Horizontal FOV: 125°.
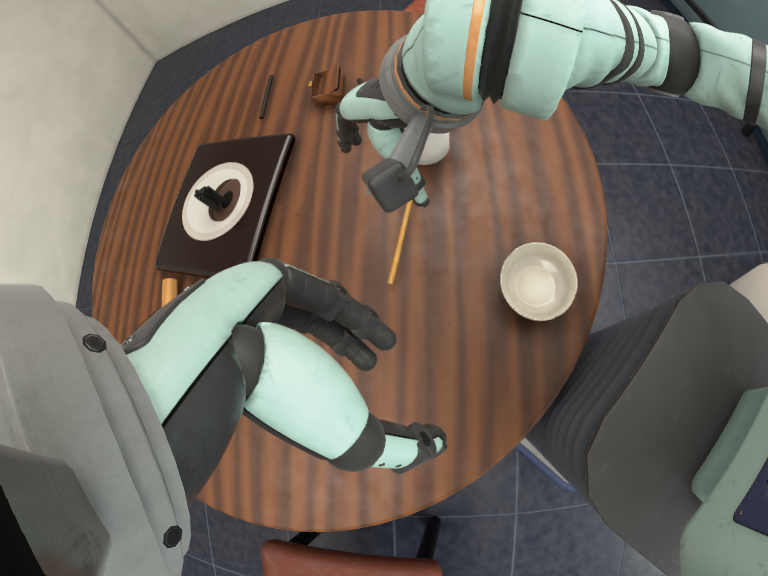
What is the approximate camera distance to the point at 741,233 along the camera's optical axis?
1009 millimetres

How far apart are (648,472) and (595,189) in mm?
471

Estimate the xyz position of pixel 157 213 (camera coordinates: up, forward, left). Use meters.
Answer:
(0.194, 0.771, 0.591)

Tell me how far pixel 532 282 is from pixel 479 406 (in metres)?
0.21

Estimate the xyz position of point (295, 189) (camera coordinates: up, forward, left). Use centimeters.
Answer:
(19.8, 67.2, 17.8)

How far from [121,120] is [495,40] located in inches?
134.21

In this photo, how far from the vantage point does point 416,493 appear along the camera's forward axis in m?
0.48

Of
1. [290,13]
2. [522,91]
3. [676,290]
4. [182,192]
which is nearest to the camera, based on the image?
[522,91]

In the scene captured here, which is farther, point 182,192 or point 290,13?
point 290,13

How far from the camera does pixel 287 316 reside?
0.466 ft

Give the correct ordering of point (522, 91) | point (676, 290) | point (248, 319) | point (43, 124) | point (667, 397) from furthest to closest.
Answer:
point (43, 124) → point (676, 290) → point (667, 397) → point (522, 91) → point (248, 319)

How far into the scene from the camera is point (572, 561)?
35.57 inches

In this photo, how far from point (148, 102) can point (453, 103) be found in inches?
129.50

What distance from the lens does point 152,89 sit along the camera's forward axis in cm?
229.5

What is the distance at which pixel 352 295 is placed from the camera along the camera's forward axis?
58.8 cm

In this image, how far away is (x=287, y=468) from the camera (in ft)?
1.76

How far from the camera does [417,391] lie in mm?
524

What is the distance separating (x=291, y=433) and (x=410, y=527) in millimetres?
1328

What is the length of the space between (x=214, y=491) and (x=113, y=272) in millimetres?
642

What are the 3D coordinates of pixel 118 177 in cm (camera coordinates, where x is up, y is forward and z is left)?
(84.0, 204.6, 201.9)

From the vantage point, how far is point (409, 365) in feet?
1.76

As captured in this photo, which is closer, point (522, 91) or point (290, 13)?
point (522, 91)

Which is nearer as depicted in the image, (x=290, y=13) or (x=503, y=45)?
(x=503, y=45)
